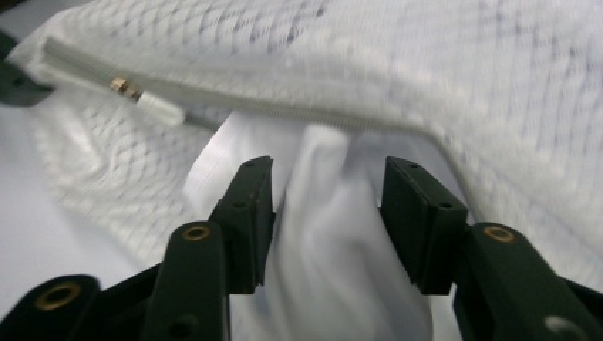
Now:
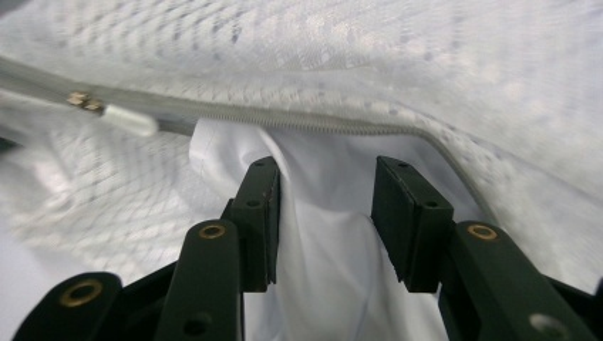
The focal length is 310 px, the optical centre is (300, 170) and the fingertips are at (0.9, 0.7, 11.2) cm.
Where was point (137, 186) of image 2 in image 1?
[165, 168]
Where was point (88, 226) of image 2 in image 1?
[119, 197]
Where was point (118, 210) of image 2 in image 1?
[147, 187]
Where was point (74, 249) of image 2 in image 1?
[103, 216]
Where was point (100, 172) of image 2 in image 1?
[135, 152]
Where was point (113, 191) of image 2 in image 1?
[145, 170]
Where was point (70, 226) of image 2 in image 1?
[103, 195]
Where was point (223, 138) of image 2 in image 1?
[248, 132]
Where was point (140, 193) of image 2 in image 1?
[168, 174]
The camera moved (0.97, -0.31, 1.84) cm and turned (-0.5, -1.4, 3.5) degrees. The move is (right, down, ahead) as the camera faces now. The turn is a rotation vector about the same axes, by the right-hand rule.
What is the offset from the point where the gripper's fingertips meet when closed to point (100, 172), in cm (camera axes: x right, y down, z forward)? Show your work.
Match in image 1: (135, 152)
Lens distortion: small
With the camera's turn undone = (135, 152) rotated by (0.5, 1.4, -3.5) degrees = (144, 159)
Parallax in x = 144 − 100 = 44 px
Pixels from centre = 144 − 300 = -156 px
Depth = (focal length × move right − pixels from centre × move ahead) ÷ parallax = (310 × 0.97 − (-156) × 1.84) ÷ 44 = (300.7 − (-287.04)) ÷ 44 = 587.74 ÷ 44 = 13.4 cm
Right of the camera ≈ -8.8 cm
Down from the camera ≈ 0.1 cm
Offset = (right, down, depth) − fingertips = (-8.8, 0.1, 13.4) − (0.9, 0.7, 11.2) = (-9.7, -0.6, 2.2) cm
Between the fingers? no
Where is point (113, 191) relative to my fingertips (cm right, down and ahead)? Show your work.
Match in image 1: (145, 170)
Lens distortion: small
With the camera's turn undone = (145, 170) rotated by (0.5, 1.4, -3.5) degrees = (155, 176)
Parallax in x = 155 − 113 = 42 px
Pixels from centre = 155 − 300 = -145 px
Depth = (focal length × move right − pixels from centre × move ahead) ÷ parallax = (310 × 0.97 − (-145) × 1.84) ÷ 42 = (300.7 − (-266.8)) ÷ 42 = 567.5 ÷ 42 = 13.5 cm
Right of the camera ≈ -8.3 cm
Down from the camera ≈ 0.9 cm
Offset = (right, down, depth) − fingertips = (-8.3, 0.9, 13.5) − (0.9, 0.7, 11.2) = (-9.2, 0.2, 2.3) cm
Between the fingers? no
